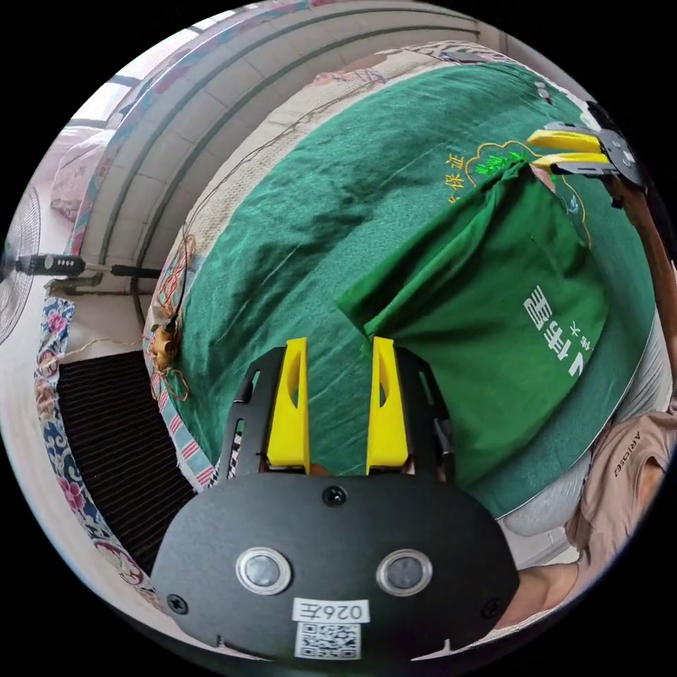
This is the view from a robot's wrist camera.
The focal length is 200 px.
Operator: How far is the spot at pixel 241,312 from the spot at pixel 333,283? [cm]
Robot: 18.5 centimeters
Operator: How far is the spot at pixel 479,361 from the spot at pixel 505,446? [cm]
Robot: 14.8 centimeters
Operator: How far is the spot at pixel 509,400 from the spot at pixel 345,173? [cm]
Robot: 41.7 centimeters
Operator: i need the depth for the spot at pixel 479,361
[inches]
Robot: 8.5 inches
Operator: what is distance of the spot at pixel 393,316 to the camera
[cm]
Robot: 23.6 centimeters
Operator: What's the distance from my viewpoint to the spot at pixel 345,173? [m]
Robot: 0.248 meters
